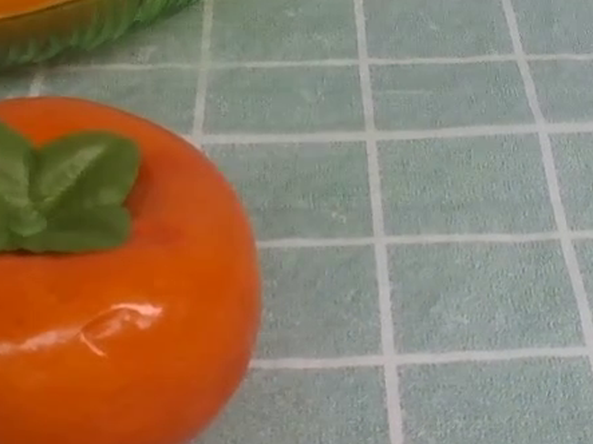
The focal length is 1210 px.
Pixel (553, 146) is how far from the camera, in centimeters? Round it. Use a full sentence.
From the lens, pixel (553, 146) is about 34cm away.

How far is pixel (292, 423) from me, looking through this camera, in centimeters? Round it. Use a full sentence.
Pixel (292, 423) lies at roughly 27cm from the camera.

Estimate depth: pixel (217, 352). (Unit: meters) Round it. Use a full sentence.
The distance between the lens and pixel (217, 352) is 0.24m.

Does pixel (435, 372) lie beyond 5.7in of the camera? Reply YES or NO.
YES

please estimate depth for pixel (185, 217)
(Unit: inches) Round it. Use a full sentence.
Measured from the camera, pixel (185, 217) is 10in away.

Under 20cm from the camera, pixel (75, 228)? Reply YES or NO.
NO

